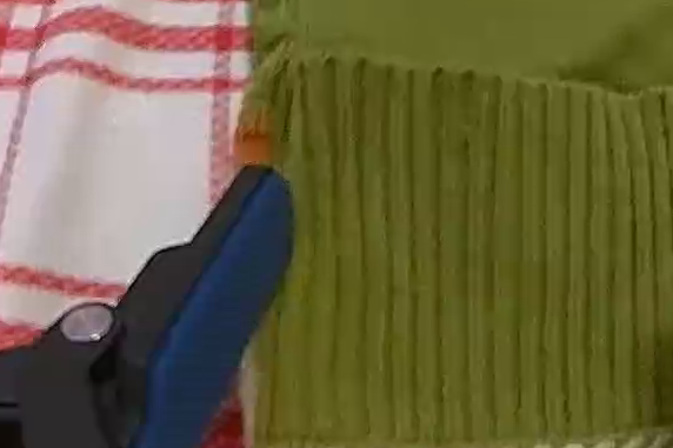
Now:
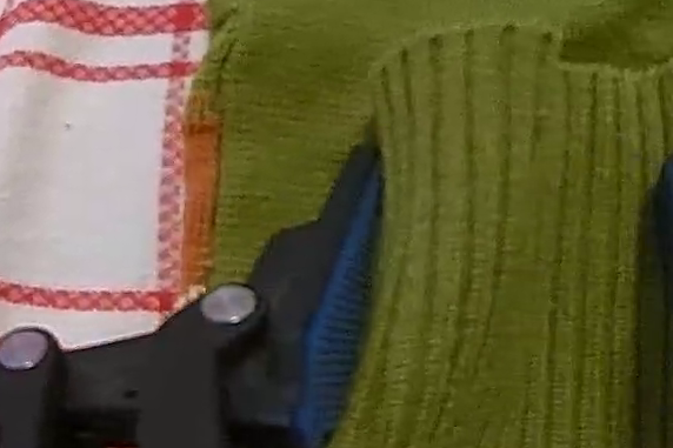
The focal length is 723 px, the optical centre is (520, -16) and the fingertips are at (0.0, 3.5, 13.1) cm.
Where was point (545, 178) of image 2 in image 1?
[553, 182]
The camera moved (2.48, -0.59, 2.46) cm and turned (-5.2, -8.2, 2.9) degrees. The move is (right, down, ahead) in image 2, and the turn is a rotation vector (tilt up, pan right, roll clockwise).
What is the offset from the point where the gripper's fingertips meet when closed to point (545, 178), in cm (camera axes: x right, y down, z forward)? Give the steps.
In image 1: (553, 182)
Lens distortion: small
Corrected for the turn = (553, 182) rotated by (5.2, 8.2, -2.9) degrees = (665, 111)
Disparity in x = 665 − 545 = 120 px
Pixels from centre = 665 − 520 = 145 px
Depth = (focal length × move right − pixels from centre × move ahead) ÷ disparity = (723 × 2.48 − 145 × 2.46) ÷ 120 = (1793.04 − 356.7) ÷ 120 = 1436.34 ÷ 120 = 12.0 cm
Right of the camera = (x − centre x) × depth ÷ focal length = (545 − 520) × 12.0 ÷ 723 = 0.4 cm
Down from the camera = (y − centre y) × depth ÷ focal length = (178 − (-16)) × 12.0 ÷ 723 = 3.2 cm
From the fingertips = (right, down, depth) − fingertips = (0.4, 3.2, 12.0) − (0.0, 3.5, 13.1) = (0.4, -0.3, -1.1) cm
Would the fingertips close on that exact spot? yes
